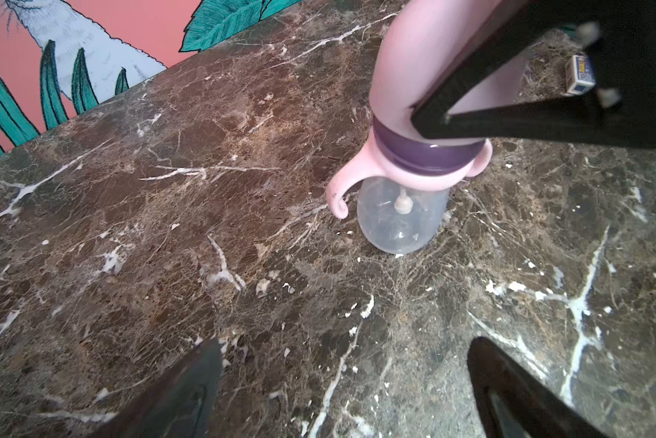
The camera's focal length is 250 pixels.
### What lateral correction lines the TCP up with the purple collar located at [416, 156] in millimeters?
Right 39 mm.

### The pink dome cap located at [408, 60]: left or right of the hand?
Right.

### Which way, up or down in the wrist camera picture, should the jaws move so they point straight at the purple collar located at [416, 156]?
Up.

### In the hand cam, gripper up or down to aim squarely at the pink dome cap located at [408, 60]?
Up.

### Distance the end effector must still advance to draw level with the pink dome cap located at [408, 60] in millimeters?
63 mm.

